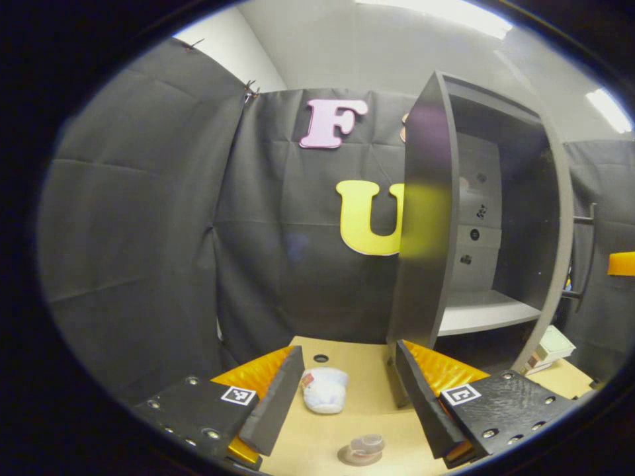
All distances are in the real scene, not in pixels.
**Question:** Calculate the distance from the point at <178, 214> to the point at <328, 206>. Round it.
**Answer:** roughly 57 centimetres

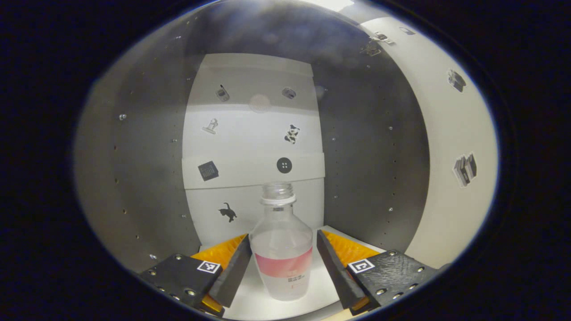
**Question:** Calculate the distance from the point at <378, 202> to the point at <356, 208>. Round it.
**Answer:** roughly 7 centimetres

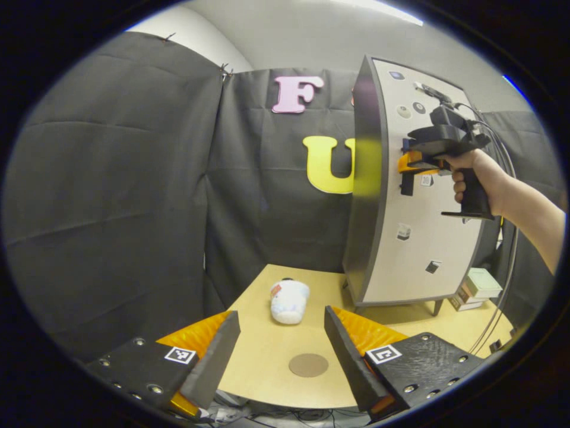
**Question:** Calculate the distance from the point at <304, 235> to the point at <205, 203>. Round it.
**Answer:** roughly 56 centimetres

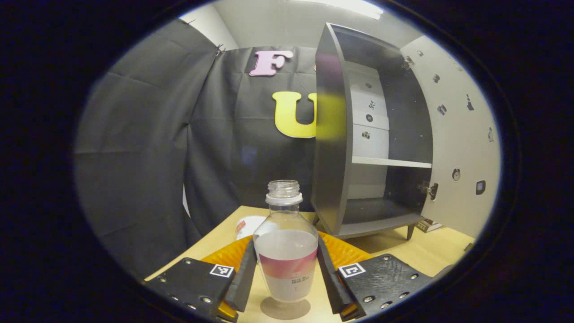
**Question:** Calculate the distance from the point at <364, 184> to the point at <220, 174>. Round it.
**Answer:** roughly 75 centimetres

